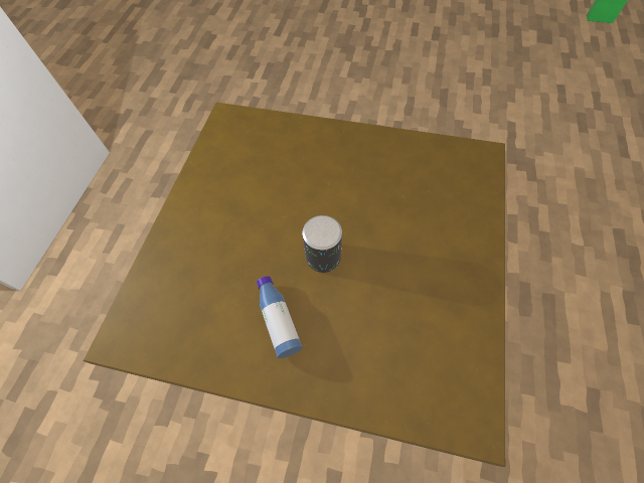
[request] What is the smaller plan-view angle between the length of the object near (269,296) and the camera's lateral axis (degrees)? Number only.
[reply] 68
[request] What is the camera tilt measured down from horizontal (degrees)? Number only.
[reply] 61
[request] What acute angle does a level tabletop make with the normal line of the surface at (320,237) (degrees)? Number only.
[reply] 90
